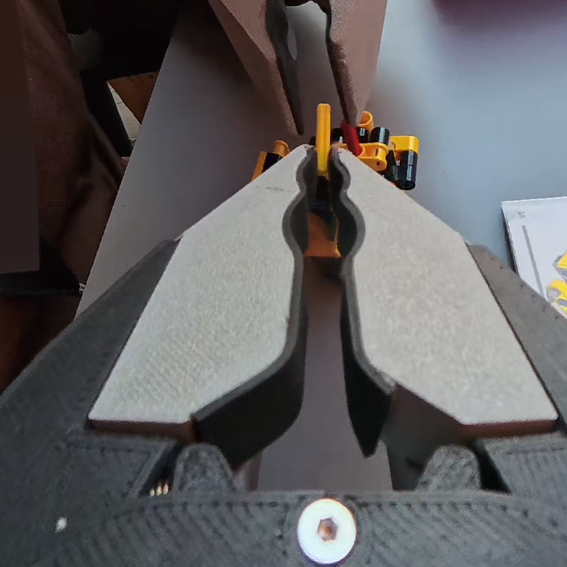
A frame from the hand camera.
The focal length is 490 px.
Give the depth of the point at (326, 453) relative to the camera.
approx. 189 millimeters
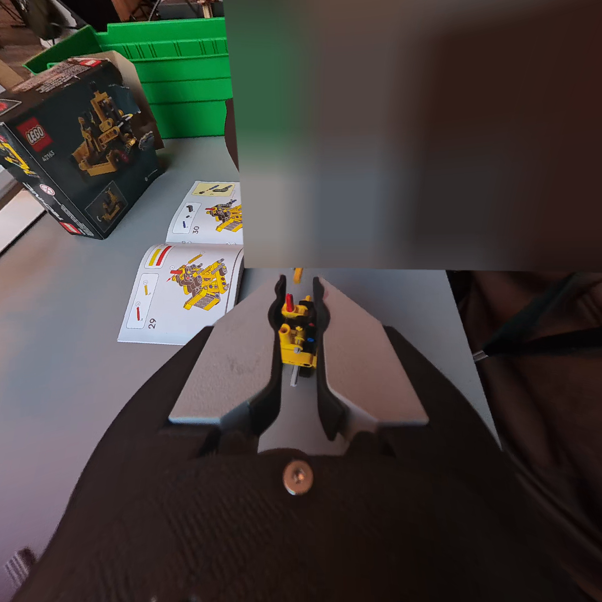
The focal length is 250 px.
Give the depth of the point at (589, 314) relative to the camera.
approx. 177 millimeters
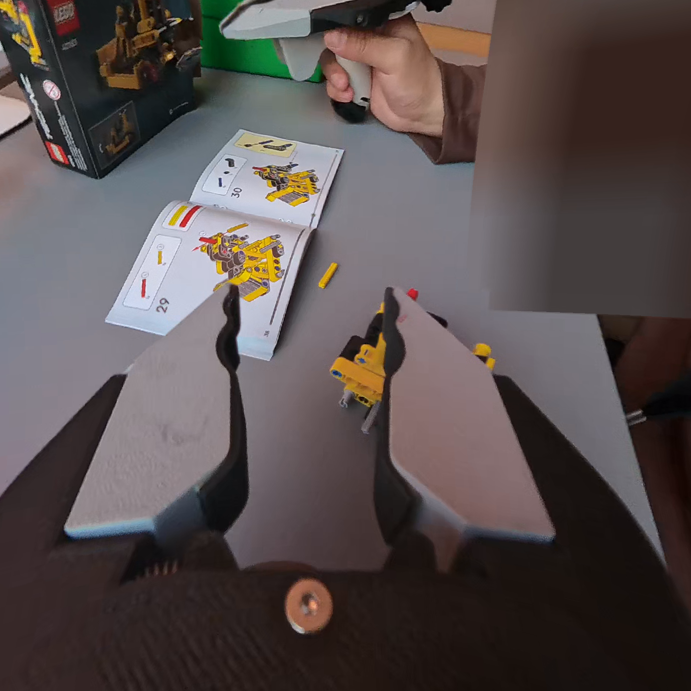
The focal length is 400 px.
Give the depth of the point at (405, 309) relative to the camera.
approx. 117 millimeters
